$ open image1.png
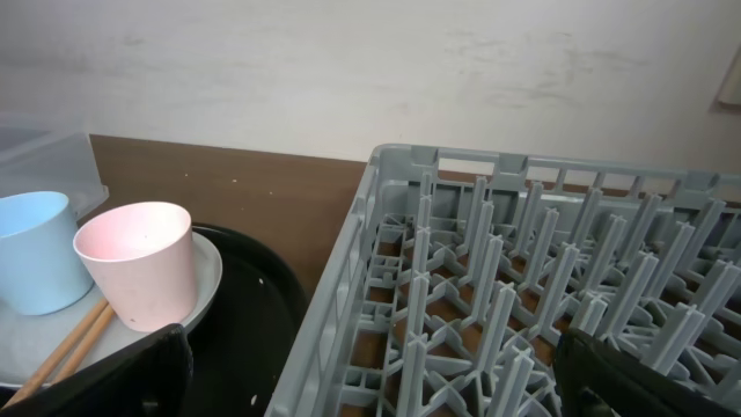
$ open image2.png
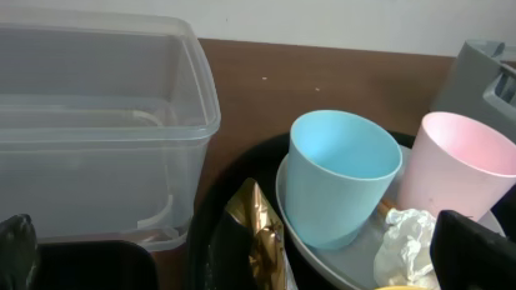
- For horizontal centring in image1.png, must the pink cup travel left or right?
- right
